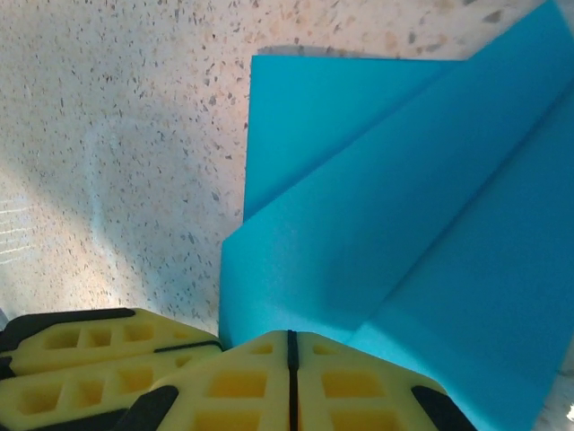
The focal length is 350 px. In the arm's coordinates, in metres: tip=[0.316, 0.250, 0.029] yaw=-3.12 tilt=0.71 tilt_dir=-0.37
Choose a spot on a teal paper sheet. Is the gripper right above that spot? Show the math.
Teal paper sheet: pixel (314, 262)
Spot straight below the gripper: (325, 326)
Error right in the picture ≈ -0.004 m
Error up in the picture ≈ 0.019 m
Picture right, in the arm's axes = (cos(yaw), sin(yaw)) = (cos(-3.12), sin(-3.12)) = (-1.000, -0.022)
Picture up, in the arm's axes = (-sin(yaw), cos(yaw)) = (0.022, -1.000)
Move = error right × picture right + error up × picture up = -0.004 × (-1.000, -0.022) + 0.019 × (0.022, -1.000) = (0.004, -0.019) m
Target = tip + move = (0.316, 0.250) + (0.004, -0.019) = (0.320, 0.231) m
Distance to move = √(0.004² + (-0.019)²) = 0.019 m
Lined up (within 0.02 m)? 0.019 < 0.02, so yes
